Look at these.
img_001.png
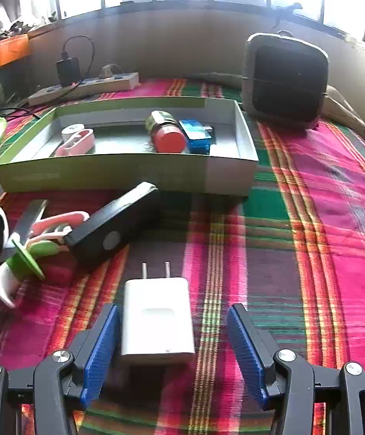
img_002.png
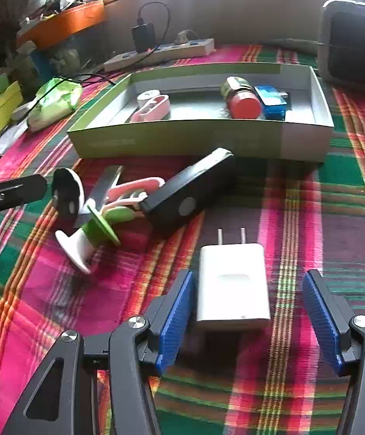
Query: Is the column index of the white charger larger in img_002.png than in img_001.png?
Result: yes
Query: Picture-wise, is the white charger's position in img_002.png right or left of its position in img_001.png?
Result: right
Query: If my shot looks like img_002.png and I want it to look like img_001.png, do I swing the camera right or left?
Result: right
